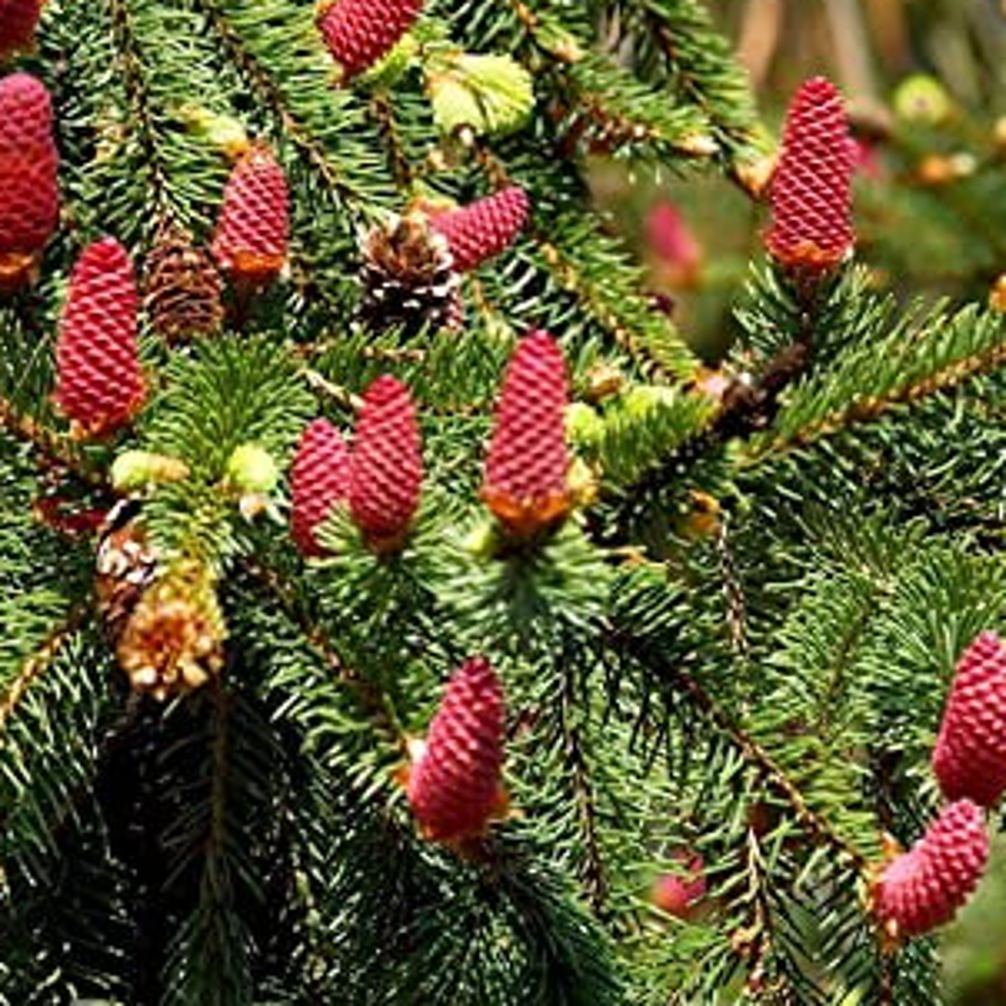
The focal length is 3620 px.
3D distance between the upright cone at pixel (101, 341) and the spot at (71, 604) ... 6.6 centimetres
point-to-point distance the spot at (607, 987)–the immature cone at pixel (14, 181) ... 23.5 centimetres
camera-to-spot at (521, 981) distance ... 85.6 centimetres
